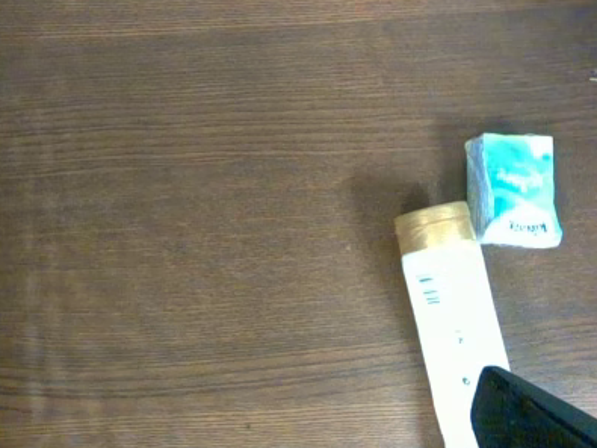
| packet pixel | 514,189 |
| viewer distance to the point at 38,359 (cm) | 33 |
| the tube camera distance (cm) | 32 |
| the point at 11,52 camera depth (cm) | 36 |
